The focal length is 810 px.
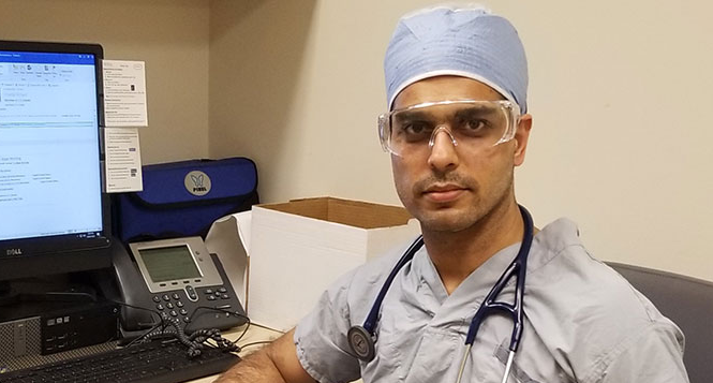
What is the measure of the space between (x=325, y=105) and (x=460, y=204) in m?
0.89

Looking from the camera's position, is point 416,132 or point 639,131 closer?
point 416,132

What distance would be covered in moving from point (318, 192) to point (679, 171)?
899mm

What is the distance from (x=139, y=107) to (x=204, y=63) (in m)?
0.55

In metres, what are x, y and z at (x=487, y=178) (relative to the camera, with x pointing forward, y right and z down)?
(1.13, 0.18, -0.02)

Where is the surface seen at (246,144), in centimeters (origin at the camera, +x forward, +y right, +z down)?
(217, -30, -13)

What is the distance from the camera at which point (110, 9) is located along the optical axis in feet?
6.50

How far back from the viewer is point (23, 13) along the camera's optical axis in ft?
5.98

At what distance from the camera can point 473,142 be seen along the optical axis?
113 cm

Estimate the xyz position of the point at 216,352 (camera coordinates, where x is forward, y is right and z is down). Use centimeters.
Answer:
(153, -27, 30)

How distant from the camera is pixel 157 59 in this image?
2.09m

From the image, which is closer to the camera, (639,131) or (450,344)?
(450,344)

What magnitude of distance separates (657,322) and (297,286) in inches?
32.3

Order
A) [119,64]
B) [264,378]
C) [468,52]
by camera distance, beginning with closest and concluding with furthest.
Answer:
1. [468,52]
2. [264,378]
3. [119,64]

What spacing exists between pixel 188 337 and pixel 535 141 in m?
0.77

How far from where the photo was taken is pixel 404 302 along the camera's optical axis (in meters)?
1.25

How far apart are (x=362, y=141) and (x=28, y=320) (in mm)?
817

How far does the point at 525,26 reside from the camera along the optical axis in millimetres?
1565

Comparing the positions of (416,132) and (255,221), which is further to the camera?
(255,221)

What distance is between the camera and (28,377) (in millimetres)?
1331

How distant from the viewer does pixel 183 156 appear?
2192mm

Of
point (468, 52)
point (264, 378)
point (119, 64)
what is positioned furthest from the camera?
point (119, 64)

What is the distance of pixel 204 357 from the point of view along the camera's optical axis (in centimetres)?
149
